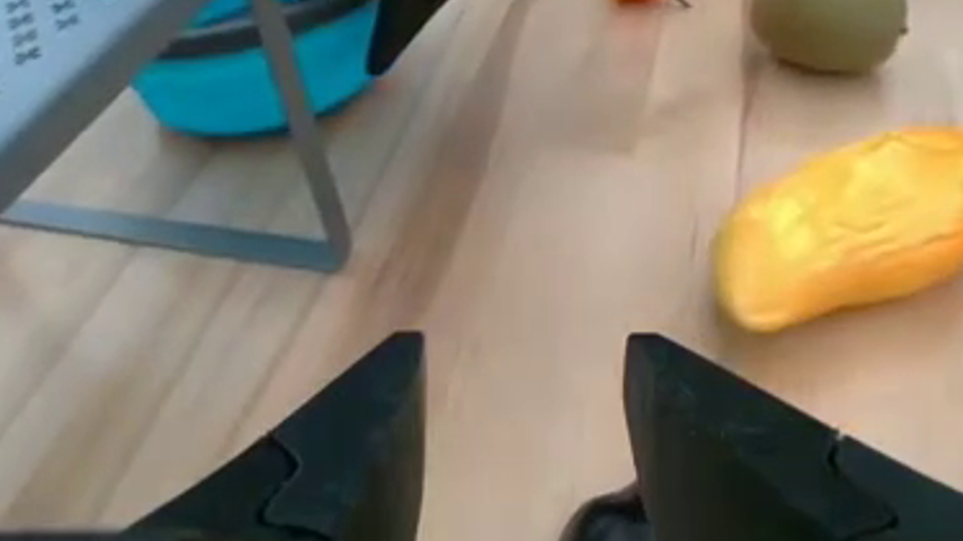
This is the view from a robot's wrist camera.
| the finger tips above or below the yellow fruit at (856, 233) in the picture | below |
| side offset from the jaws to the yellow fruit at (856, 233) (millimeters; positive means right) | +125 |
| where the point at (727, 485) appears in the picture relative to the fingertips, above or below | below |
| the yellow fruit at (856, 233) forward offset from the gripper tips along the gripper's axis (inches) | 6.6 |
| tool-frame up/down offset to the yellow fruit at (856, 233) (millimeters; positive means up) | -40 |
